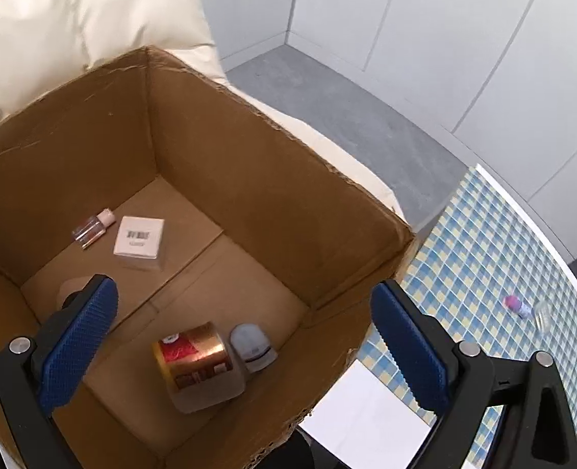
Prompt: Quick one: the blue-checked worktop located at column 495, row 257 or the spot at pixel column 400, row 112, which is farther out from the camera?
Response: The spot at pixel column 400, row 112 is the farther one.

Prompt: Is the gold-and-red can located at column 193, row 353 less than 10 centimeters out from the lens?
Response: No

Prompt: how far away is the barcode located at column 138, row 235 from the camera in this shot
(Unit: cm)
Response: Estimated at 33.9 centimeters.

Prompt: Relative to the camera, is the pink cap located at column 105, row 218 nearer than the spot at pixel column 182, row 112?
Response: No

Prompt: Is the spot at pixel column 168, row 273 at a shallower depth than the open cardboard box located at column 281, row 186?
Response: No

